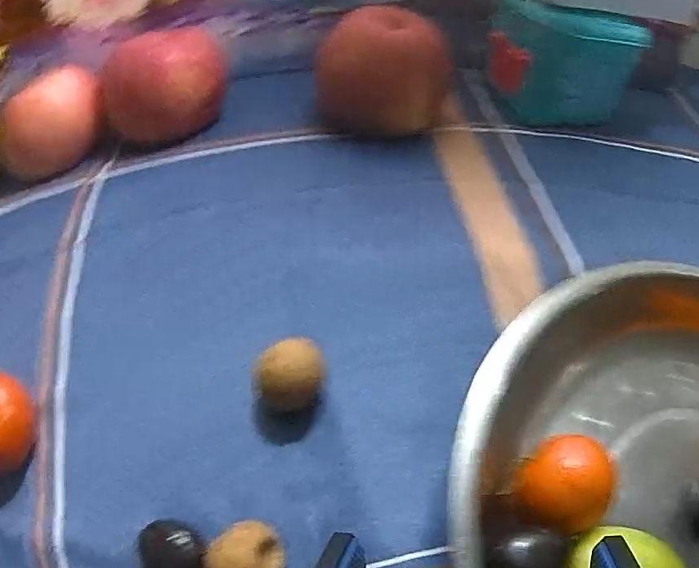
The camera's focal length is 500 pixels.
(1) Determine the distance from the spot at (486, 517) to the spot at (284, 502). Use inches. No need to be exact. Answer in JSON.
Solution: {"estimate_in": 3}
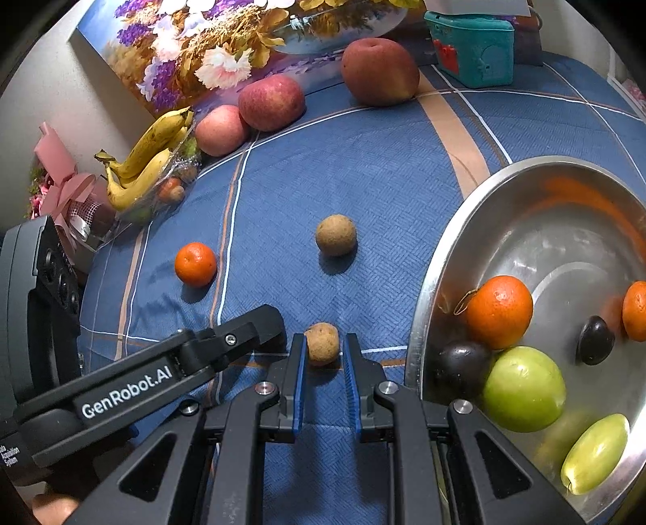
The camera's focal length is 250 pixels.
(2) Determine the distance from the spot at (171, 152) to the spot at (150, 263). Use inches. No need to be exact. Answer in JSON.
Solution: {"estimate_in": 6}
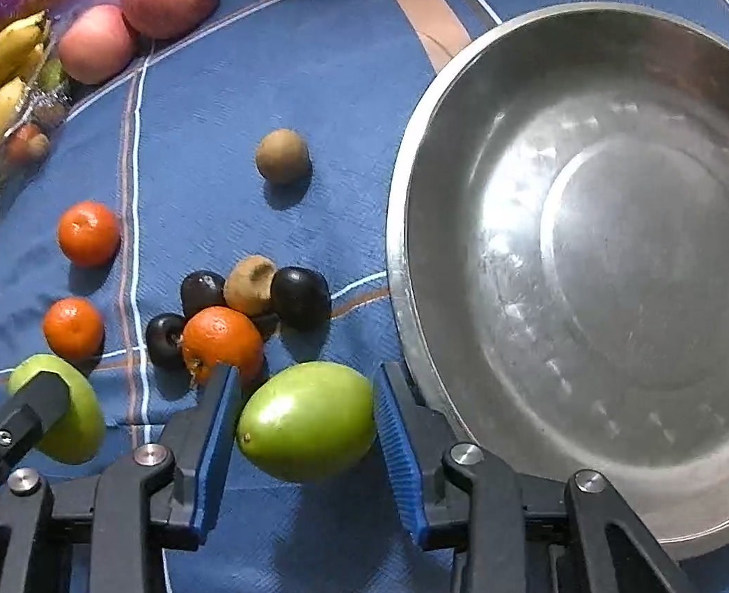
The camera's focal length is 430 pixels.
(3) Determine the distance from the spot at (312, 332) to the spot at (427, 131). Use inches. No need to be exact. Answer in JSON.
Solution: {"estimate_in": 4}
